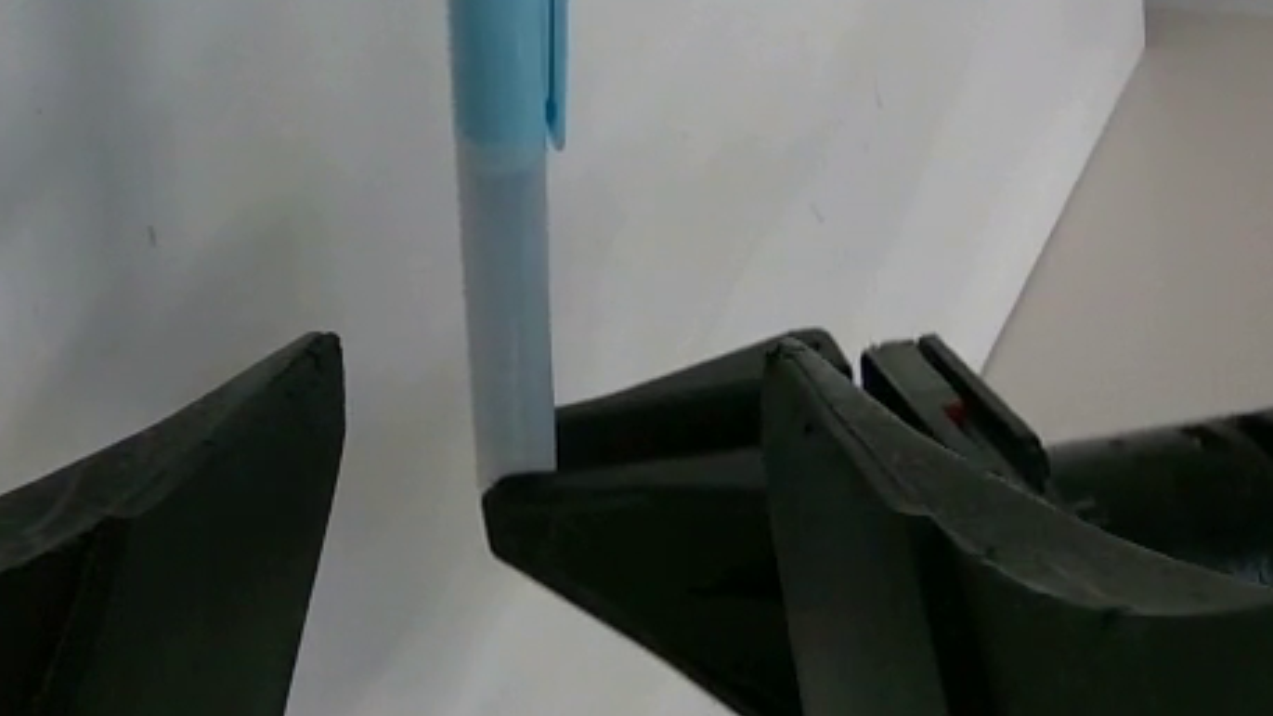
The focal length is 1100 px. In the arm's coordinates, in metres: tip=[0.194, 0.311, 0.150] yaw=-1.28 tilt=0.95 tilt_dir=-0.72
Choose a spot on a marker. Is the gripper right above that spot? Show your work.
Marker: pixel (508, 112)
Where the gripper would land: (68, 132)
Gap right in the picture ≈ 0.023 m
Gap up in the picture ≈ 0.022 m
Picture right, in the arm's axes = (cos(yaw), sin(yaw)) = (cos(-1.28), sin(-1.28)) = (0.287, -0.958)
Picture up, in the arm's axes = (-sin(yaw), cos(yaw)) = (0.958, 0.287)
Move = gap right × picture right + gap up × picture up = 0.023 × (0.287, -0.958) + 0.022 × (0.958, 0.287) = (0.028, -0.016) m
New position = tip + move = (0.194, 0.311) + (0.028, -0.016) = (0.222, 0.295) m
Length of the move = √(0.028² + (-0.016)²) = 0.032 m
Lined up (within 0.02 m)? 0.032 ≥ 0.02, so no
